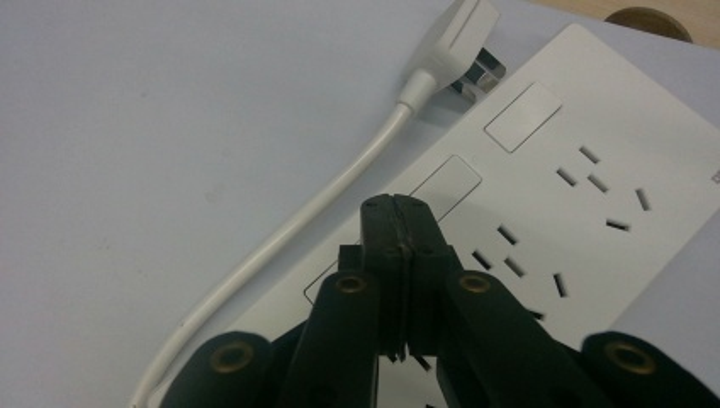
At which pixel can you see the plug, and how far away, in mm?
454,38, 136 millimetres
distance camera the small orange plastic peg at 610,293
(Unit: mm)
This photo doesn't show any small orange plastic peg.
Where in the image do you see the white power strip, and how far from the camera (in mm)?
596,153, 132 millimetres
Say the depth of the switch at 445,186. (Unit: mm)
I'd say 132 millimetres.
